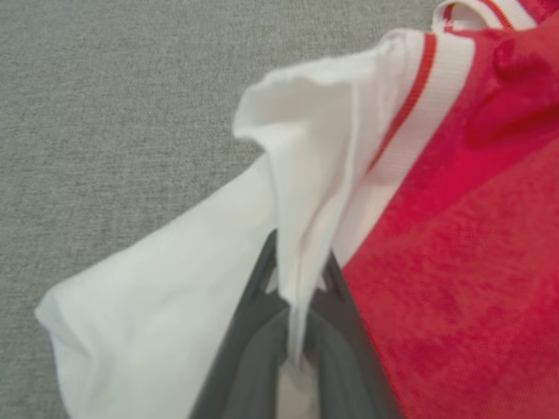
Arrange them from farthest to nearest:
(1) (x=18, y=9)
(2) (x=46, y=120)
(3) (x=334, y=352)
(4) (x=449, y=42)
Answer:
(1) (x=18, y=9) → (2) (x=46, y=120) → (4) (x=449, y=42) → (3) (x=334, y=352)

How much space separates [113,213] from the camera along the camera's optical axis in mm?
137

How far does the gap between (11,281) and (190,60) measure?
10.7 centimetres

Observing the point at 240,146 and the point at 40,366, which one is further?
the point at 240,146

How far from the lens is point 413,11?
0.587 ft

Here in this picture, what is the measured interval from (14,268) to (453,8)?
184 millimetres

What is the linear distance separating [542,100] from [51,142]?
0.16 m

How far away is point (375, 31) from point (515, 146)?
0.08m

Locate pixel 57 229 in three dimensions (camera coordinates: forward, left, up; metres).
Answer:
(0.136, 0.073, -0.007)

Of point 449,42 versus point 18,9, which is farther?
point 18,9

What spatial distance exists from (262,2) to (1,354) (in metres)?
0.17

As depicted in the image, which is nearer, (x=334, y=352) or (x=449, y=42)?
(x=334, y=352)

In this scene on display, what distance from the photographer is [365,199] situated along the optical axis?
121 mm

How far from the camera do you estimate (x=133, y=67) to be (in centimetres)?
17.5

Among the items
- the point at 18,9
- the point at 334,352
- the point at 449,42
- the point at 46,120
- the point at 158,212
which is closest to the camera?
the point at 334,352

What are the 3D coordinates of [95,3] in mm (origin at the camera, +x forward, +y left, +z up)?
(207, 91, 103)

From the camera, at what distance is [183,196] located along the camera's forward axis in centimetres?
13.8

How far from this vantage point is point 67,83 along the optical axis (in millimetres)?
174

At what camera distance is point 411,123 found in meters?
0.11

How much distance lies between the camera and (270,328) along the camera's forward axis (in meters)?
0.07

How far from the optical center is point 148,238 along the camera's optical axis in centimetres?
12.8

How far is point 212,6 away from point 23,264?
139 mm

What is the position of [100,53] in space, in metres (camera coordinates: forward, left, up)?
(0.183, 0.079, 0.069)
